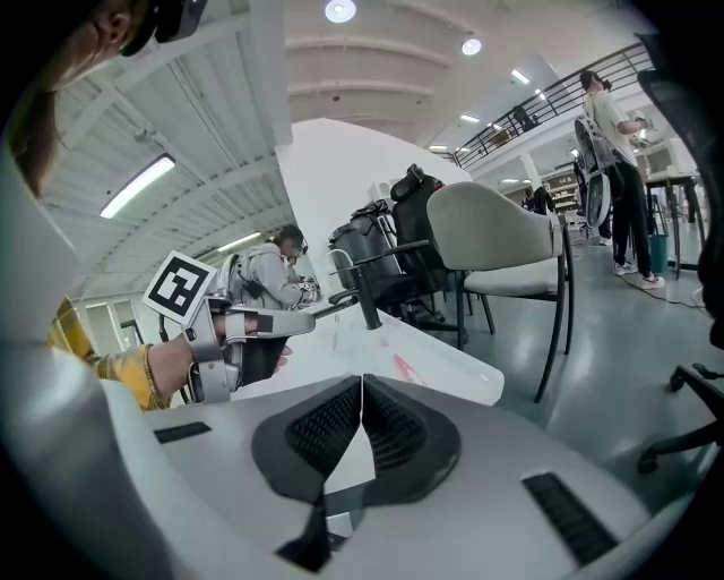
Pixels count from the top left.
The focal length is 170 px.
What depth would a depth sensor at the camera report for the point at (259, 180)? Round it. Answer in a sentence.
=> That's 229 cm.
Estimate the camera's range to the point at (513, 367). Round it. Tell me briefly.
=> 61 cm, roughly.
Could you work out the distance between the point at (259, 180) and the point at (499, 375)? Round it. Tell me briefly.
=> approx 343 cm
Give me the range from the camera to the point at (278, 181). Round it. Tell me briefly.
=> Estimated at 257 cm.
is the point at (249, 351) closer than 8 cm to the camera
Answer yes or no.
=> No.
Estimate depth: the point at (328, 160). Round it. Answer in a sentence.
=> I'd say 236 cm.
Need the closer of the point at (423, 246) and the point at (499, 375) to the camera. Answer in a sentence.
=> The point at (499, 375) is closer.
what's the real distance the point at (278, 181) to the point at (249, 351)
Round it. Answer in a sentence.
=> It's about 342 cm.
